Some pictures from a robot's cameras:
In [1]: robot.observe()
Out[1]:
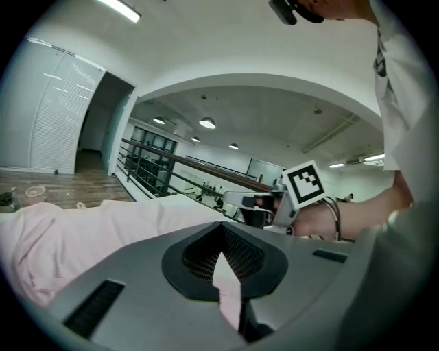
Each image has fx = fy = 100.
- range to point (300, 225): 15 centimeters
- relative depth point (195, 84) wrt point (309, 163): 114 centimeters
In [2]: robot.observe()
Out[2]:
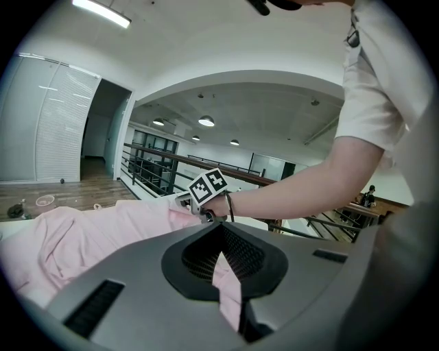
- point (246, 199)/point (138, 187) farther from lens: point (138, 187)
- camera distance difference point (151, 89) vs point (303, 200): 146 centimeters
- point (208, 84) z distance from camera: 123 centimeters
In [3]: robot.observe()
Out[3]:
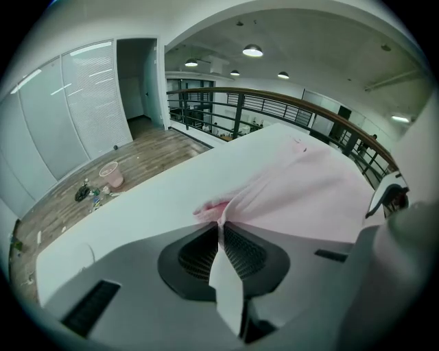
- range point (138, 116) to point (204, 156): 573 centimeters
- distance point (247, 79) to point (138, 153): 730 centimeters
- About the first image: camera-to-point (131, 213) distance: 31 centimeters
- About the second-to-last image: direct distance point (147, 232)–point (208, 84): 177 centimeters
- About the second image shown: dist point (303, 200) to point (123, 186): 289 centimeters
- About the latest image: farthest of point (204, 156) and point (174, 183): point (204, 156)
